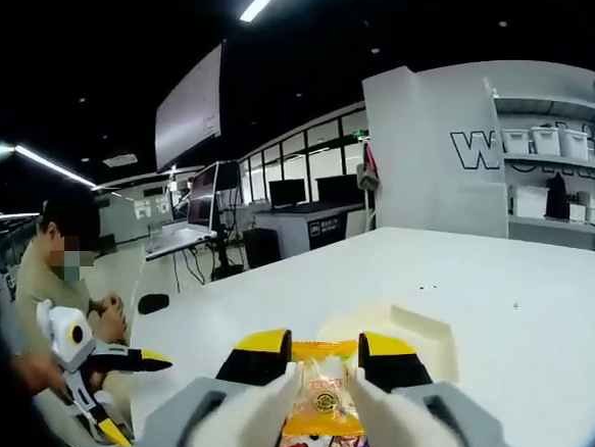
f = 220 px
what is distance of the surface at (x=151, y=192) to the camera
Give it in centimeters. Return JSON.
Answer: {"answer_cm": 453.1}
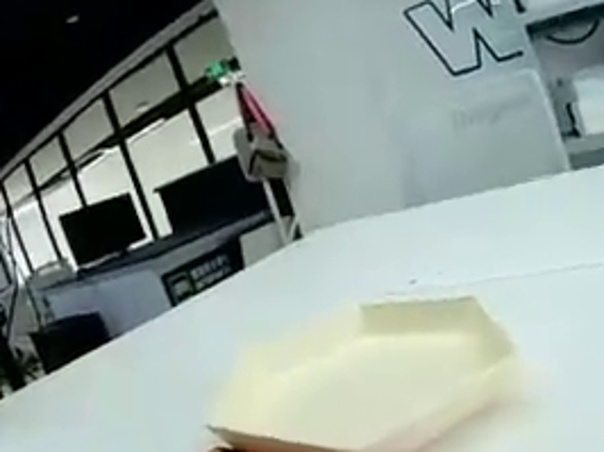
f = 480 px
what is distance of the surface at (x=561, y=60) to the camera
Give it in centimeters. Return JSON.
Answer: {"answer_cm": 218.8}
